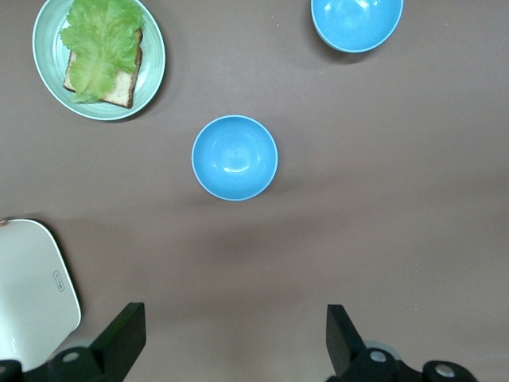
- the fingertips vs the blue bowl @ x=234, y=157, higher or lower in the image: Lower.
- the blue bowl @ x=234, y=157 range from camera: 20.3 in.
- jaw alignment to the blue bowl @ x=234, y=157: Left: 1.1 in and up: 3.7 in.
